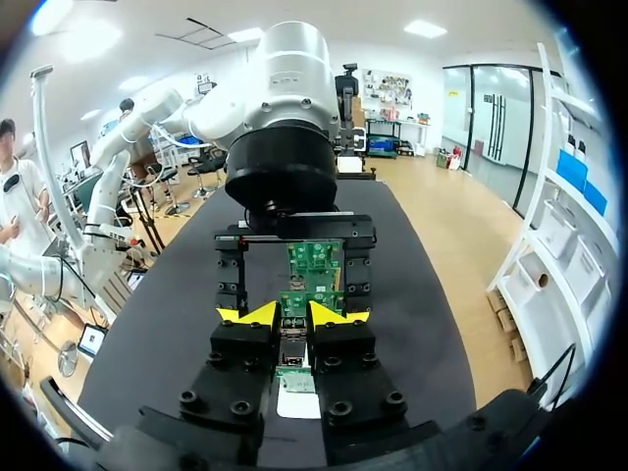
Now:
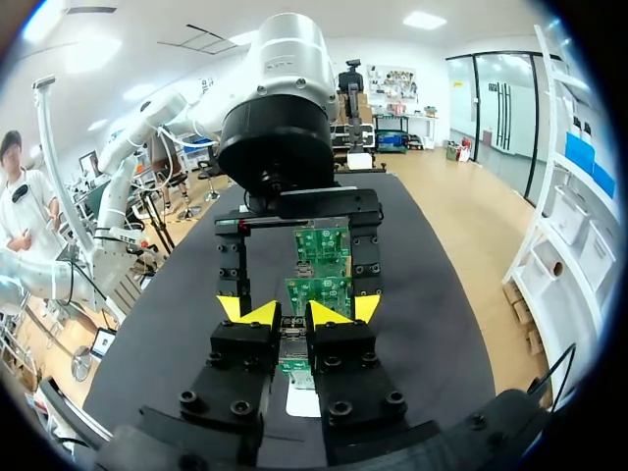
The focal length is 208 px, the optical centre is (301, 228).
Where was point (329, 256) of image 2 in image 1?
[319, 267]
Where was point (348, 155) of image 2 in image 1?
[339, 158]
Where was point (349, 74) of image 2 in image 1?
[345, 77]
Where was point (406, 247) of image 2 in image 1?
[394, 257]
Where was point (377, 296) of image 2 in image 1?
[367, 313]
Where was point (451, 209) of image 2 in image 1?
[439, 216]
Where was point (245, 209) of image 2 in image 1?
[244, 225]
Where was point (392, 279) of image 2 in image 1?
[380, 290]
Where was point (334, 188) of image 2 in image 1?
[332, 213]
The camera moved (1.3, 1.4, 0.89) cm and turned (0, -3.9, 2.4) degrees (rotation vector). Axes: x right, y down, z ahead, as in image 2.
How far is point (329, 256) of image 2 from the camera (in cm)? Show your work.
Match in image 1: (319, 267)
Lens distortion: small
Corrected for the turn = (319, 267) rotated by (0, 3.9, -2.4) degrees = (335, 266)
Disparity in y = 266 − 256 = 10 px
Pixels from centre = 266 − 228 = 38 px
Depth = (focal length × move down − pixels from centre × move ahead) ÷ disparity = (208 × 1.4 − 38 × 0.89) ÷ 10 = (291.2 − 33.82) ÷ 10 = 257.38 ÷ 10 = 25.7 cm
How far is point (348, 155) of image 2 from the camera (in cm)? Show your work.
Match in image 1: (339, 158)
Lens distortion: small
Corrected for the turn = (339, 158) rotated by (0, 3.9, -2.4) degrees = (351, 155)
Disparity in x = 351 − 348 = 3 px, too small to triangulate
Depth by eye ≈ 241.6 cm
